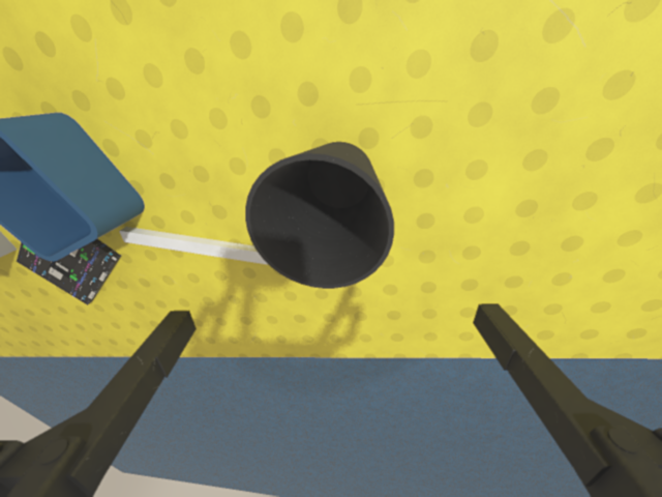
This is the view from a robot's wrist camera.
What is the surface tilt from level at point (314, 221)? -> 82 deg
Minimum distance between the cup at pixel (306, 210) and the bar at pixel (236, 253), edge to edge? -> 3.1 in
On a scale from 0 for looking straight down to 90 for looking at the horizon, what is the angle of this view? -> 34 deg
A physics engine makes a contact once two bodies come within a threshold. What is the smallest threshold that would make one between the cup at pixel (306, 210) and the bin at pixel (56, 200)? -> 6.8 in
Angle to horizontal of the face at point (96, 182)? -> 90 deg
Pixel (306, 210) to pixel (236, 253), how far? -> 4.4 in
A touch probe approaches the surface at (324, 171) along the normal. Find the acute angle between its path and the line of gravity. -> 0 deg
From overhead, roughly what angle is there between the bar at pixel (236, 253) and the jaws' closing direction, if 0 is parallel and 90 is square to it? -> 5 deg
